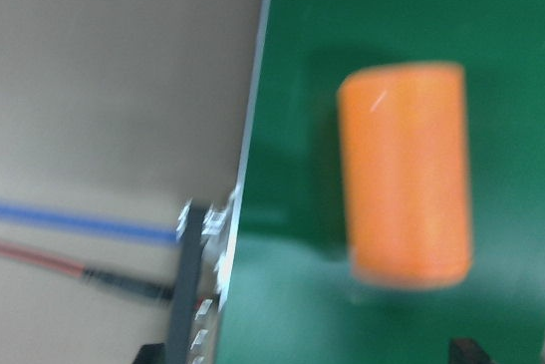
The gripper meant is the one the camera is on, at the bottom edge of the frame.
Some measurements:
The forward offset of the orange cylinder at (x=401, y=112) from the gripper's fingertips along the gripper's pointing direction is 2.1 cm.
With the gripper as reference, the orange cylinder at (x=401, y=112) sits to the right.
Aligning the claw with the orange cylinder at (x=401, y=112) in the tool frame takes 3.7 cm right and 8.3 cm up.
